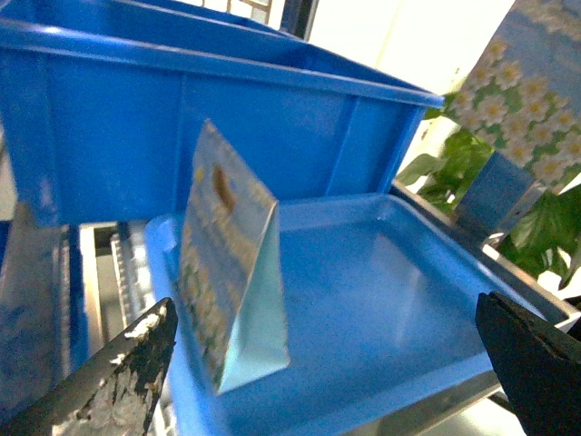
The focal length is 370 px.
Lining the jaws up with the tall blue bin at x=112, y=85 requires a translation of 0.16 meters left and 0.02 meters up.
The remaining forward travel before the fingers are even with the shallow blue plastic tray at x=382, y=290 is 0.24 meters.
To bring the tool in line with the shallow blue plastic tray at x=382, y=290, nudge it right.
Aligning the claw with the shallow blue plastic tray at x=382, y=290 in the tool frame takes 0.08 meters right and 0.19 meters down.
